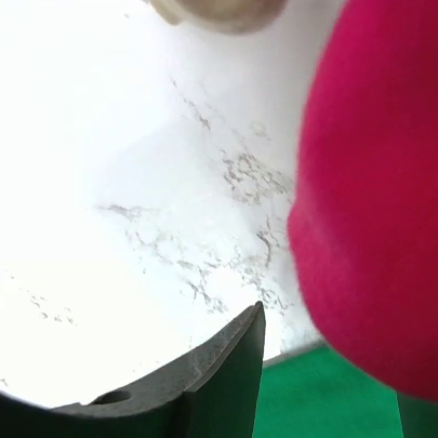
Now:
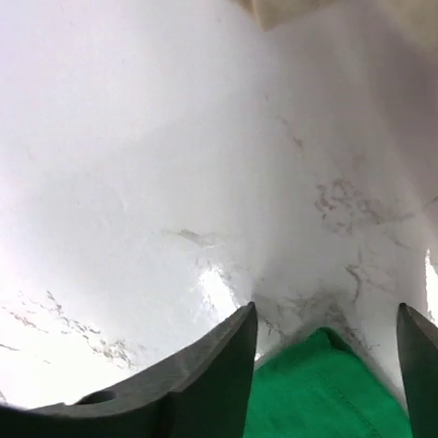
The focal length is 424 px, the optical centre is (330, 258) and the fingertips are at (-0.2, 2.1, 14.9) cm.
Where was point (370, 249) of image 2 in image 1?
[276, 216]
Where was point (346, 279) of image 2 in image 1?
[258, 244]
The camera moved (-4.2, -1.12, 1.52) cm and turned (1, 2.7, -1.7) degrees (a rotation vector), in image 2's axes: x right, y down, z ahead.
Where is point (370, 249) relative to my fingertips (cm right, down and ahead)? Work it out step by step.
In image 1: (276, 216)
Lens distortion: small
With the camera's turn undone = (276, 216) rotated by (-1, -2.7, 1.7) degrees = (257, 221)
Shift in x = 257 - 370 = -113 px
Pixels from centre = 257 - 330 = -73 px
Depth = (focal length × move right - pixels from centre × move ahead) / shift = (424 × (-4.2) - (-73) × 1.52) / (-113) = (-1780.8 - (-110.96)) / (-113) = -1669.84 / (-113) = 14.8 cm
Right of the camera = (x - centre x) × depth / focal length = (370 - 330) × 14.8 / 424 = 1.4 cm
Down from the camera = (y - centre y) × depth / focal length = (249 - 258) × 14.8 / 424 = -0.3 cm
From the fingertips = (right, down, depth) - fingertips = (1.4, -0.3, 14.8) - (-0.2, 2.1, 14.9) = (1.6, -2.4, -0.1) cm
Between the fingers? no
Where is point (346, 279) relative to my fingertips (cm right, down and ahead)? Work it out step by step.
In image 1: (258, 244)
Lens distortion: small
With the camera's turn undone = (258, 244) rotated by (-1, -2.7, 1.7) degrees = (238, 249)
Shift in x = 238 - 346 = -108 px
Pixels from centre = 238 - 330 = -92 px
Depth = (focal length × move right - pixels from centre × move ahead) / shift = (424 × (-4.2) - (-92) × 1.52) / (-108) = (-1780.8 - (-139.84)) / (-108) = -1640.96 / (-108) = 15.2 cm
Right of the camera = (x - centre x) × depth / focal length = (346 - 330) × 15.2 / 424 = 0.6 cm
Down from the camera = (y - centre y) × depth / focal length = (279 - 258) × 15.2 / 424 = 0.8 cm
From the fingertips = (right, down, depth) - fingertips = (0.6, 0.8, 15.2) - (-0.2, 2.1, 14.9) = (0.8, -1.3, 0.3) cm
Between the fingers? maybe
